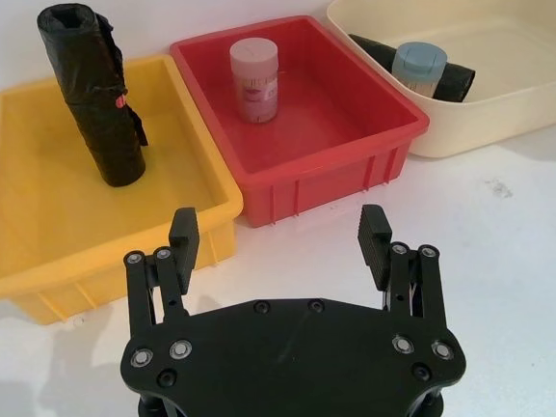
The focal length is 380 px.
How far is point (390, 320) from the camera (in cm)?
11.1
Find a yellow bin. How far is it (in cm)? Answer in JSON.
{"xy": [58, 231], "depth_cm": 34.6}
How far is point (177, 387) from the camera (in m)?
0.097
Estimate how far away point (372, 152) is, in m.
0.311
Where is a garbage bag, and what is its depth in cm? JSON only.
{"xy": [86, 57], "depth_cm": 27.9}
